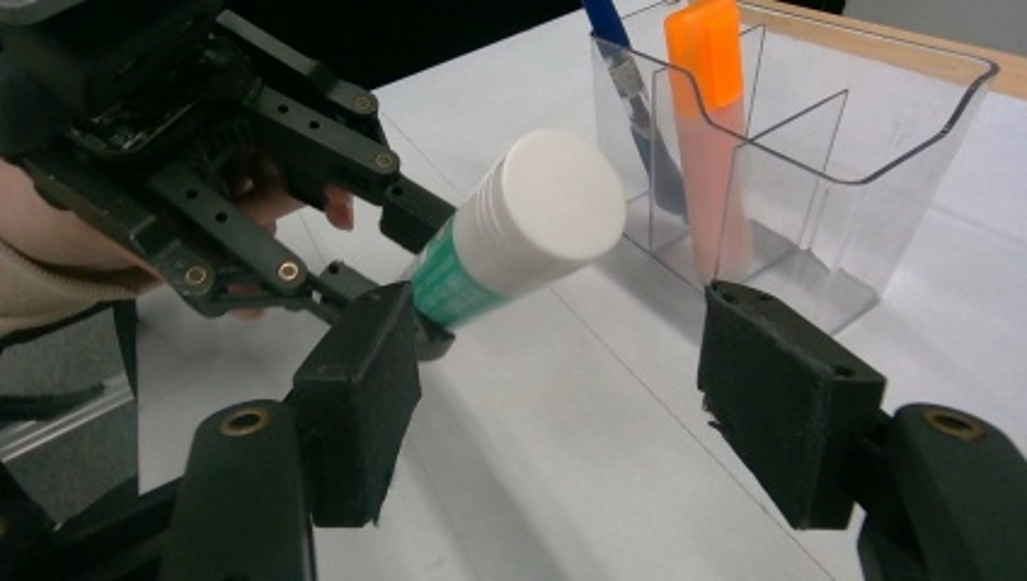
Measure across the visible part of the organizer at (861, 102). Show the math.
Real span ≈ 13.1 cm
Edge pixels: (597, 118), (928, 201)
Apparent span = √((928 − 597)² + (201 − 118)²) = 341 px
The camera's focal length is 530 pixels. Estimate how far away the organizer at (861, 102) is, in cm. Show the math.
Distance from the camera = focal length × real span / apparent span = 530 × 13.1 / 341 = 20.4 cm
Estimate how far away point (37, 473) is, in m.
1.009
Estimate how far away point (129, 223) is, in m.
0.130
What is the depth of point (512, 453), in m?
0.203
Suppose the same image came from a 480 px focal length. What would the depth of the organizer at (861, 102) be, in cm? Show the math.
Distance from the camera = focal length × real span / apparent span = 480 × 13.1 / 341 = 18.4 cm
